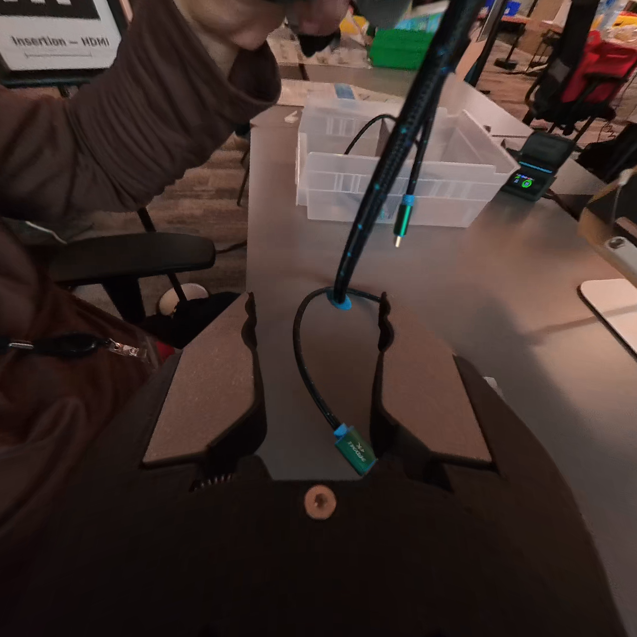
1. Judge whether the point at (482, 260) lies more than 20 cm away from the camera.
Yes.
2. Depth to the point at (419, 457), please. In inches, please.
2.5 in.
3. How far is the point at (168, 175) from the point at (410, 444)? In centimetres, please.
37.0 cm.
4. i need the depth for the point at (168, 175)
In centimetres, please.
31.0 cm.
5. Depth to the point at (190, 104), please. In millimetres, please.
235 mm.
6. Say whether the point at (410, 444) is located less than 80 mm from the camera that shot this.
Yes.
